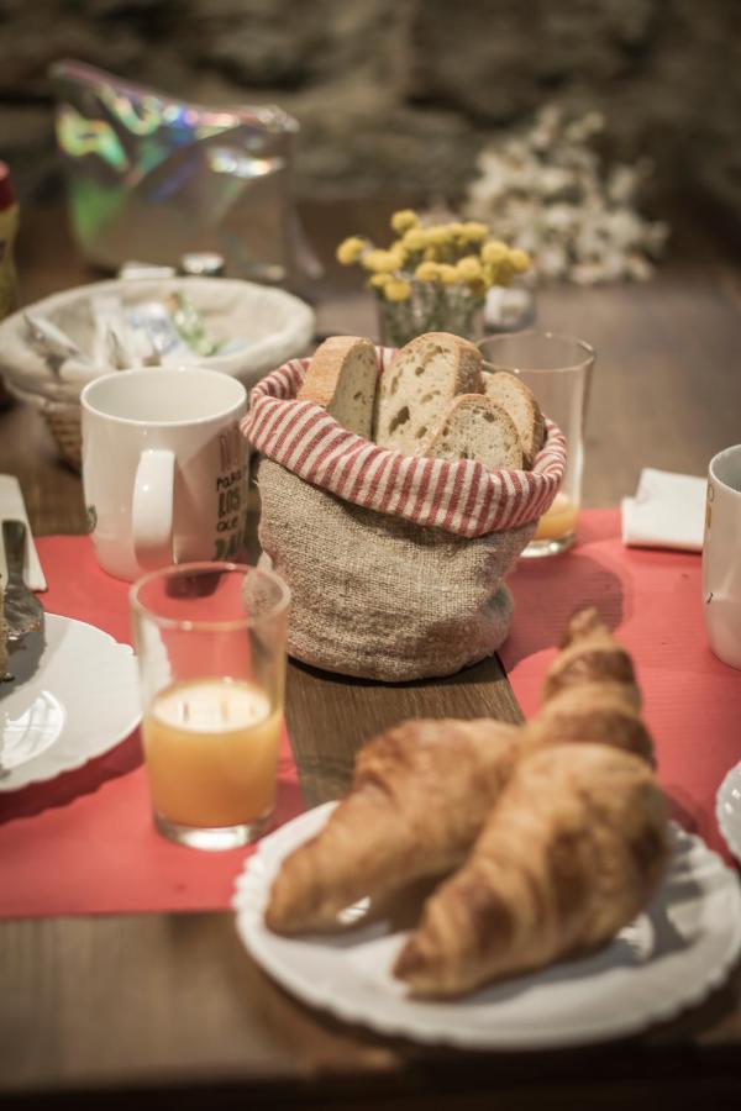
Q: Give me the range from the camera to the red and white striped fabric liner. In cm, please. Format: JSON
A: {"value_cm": 98.7}
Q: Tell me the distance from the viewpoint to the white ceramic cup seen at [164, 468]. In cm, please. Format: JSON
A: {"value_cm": 107.2}
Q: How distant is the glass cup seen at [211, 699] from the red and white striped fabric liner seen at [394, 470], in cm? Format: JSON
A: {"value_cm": 16.1}
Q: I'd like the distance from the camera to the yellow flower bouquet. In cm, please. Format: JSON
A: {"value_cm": 126.9}
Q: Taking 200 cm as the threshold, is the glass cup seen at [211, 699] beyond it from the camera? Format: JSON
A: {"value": false}
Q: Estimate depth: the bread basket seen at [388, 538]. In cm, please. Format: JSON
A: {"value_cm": 101.1}
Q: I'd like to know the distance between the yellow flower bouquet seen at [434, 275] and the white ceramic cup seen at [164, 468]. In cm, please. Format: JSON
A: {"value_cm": 27.6}
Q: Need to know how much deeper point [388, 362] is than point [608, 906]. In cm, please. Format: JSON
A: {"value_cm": 30.3}
